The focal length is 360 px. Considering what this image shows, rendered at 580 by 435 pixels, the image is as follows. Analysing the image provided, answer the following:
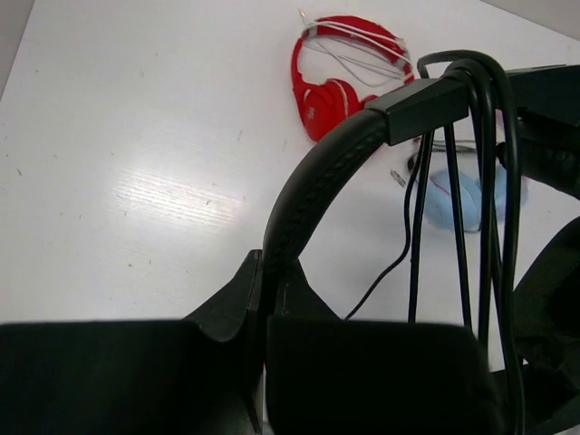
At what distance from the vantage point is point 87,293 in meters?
0.463

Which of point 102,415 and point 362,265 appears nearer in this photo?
point 102,415

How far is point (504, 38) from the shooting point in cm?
55.7

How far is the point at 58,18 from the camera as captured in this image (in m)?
0.463

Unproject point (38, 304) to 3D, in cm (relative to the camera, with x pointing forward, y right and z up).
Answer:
(45.4, -32.4, -10.7)

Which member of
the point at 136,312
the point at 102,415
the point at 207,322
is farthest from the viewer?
the point at 136,312

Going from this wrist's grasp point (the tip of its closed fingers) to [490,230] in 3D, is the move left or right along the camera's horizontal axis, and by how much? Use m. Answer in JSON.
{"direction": "right", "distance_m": 0.067}

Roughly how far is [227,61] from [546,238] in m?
0.560

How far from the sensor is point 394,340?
3.3 centimetres

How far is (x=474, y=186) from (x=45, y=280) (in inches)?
22.54

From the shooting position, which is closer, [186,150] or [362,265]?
[186,150]

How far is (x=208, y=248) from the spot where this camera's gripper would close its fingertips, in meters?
0.353

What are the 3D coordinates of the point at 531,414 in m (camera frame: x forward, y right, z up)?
(0.150, 0.102, -0.082)

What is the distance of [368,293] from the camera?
20.38 inches

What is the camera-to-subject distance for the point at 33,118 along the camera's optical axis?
456 mm

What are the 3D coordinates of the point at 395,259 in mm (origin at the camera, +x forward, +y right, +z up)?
(525, 156, -57)

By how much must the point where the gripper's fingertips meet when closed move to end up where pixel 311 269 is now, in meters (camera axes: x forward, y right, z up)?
(0.357, 0.036, -0.053)

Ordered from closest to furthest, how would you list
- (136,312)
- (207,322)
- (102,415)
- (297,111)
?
(102,415)
(207,322)
(136,312)
(297,111)

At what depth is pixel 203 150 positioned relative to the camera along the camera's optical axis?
487mm

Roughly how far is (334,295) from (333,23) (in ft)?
1.249

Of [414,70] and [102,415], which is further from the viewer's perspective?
[414,70]

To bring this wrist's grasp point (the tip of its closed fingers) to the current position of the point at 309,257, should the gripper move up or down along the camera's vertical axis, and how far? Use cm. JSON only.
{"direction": "down", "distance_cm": 3.6}

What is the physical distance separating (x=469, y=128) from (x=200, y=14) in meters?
0.427

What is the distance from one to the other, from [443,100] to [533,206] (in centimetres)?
57.5

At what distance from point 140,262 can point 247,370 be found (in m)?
0.444

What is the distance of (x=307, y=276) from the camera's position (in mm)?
505

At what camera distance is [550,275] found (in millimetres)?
150
